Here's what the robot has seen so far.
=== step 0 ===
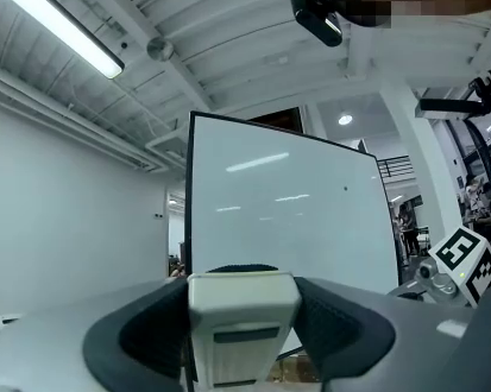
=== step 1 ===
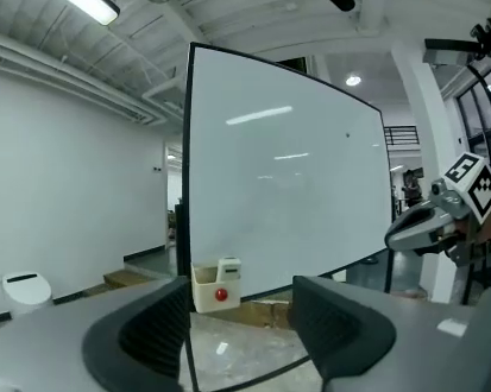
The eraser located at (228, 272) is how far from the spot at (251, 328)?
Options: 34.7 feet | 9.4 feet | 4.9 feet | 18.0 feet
4.9 feet
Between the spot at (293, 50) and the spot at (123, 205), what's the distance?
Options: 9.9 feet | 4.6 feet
9.9 feet
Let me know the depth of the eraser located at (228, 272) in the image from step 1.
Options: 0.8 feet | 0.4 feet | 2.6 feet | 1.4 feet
1.4 feet
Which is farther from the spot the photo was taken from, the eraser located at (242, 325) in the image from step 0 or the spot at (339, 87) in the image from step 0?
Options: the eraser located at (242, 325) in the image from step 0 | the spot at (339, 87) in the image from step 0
the spot at (339, 87) in the image from step 0
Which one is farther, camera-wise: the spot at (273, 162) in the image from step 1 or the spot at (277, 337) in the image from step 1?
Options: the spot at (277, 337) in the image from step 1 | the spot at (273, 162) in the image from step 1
the spot at (277, 337) in the image from step 1
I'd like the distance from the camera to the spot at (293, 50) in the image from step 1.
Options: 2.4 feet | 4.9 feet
4.9 feet
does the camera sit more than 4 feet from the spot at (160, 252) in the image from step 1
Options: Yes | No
Yes
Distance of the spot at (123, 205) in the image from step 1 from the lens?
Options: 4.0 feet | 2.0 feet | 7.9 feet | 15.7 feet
7.9 feet
